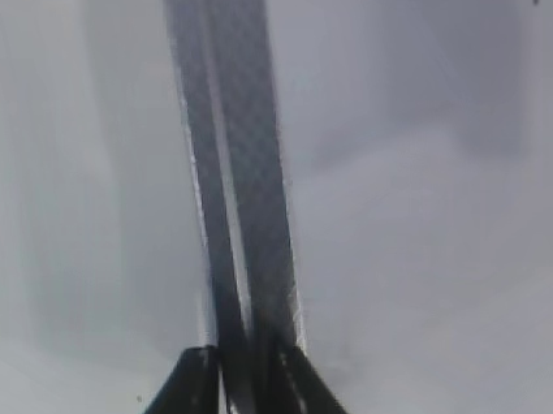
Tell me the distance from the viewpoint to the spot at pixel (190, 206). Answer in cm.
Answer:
12.7 cm
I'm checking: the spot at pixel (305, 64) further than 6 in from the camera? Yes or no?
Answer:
no
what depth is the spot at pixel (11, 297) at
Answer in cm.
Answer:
12.8 cm
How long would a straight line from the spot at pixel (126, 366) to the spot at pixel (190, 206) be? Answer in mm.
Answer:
37 mm
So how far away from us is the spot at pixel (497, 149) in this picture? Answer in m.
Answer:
0.125 m
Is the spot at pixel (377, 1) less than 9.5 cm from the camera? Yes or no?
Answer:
no
